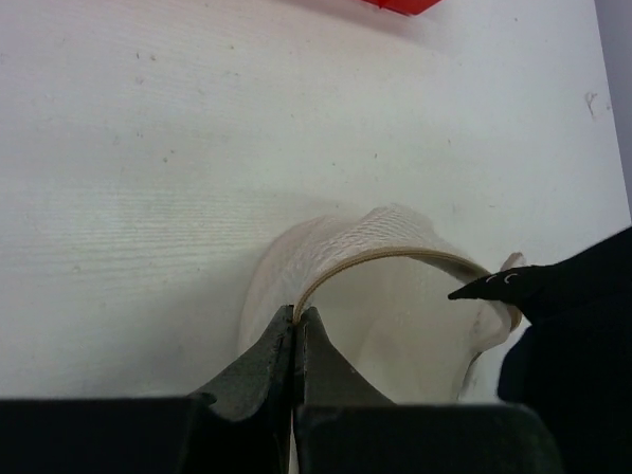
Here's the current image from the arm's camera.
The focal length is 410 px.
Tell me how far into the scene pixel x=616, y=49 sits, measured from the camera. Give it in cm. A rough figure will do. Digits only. 69
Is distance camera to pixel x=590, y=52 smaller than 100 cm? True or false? true
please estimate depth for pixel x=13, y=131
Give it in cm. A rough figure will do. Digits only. 19
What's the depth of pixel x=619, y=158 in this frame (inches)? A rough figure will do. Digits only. 26
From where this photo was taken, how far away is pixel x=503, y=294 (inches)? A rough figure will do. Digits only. 8
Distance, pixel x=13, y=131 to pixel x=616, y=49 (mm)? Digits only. 861
